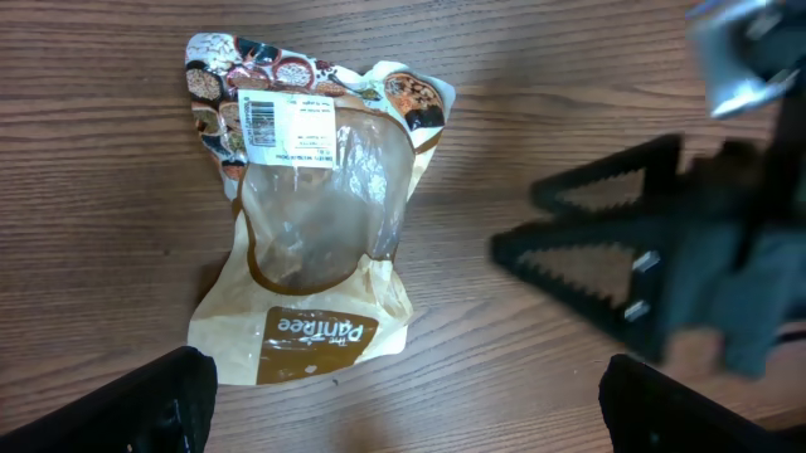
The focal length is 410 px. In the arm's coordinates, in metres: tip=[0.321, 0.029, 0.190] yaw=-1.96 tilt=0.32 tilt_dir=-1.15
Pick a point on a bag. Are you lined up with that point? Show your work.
Bag: at (315, 252)
Spot straight below the gripper: (345, 226)
Error right in the image ≈ -0.017 m
Error up in the image ≈ -0.018 m
Image right, in the arm's axes = (cos(yaw), sin(yaw)) = (cos(-1.96), sin(-1.96)) = (-0.379, -0.925)
Image up, in the arm's axes = (-sin(yaw), cos(yaw)) = (0.925, -0.379)
Move = error right · image right + error up · image up = -0.017 · (-0.379, -0.925) + (-0.018) · (0.925, -0.379) = (-0.010, 0.023) m
New position = tip + move = (0.321, 0.029) + (-0.010, 0.023) = (0.311, 0.052) m
Length of the move = √((-0.010)² + 0.023²) = 0.025 m
Lined up (within 0.02 m)? 0.025 ≥ 0.02, so no
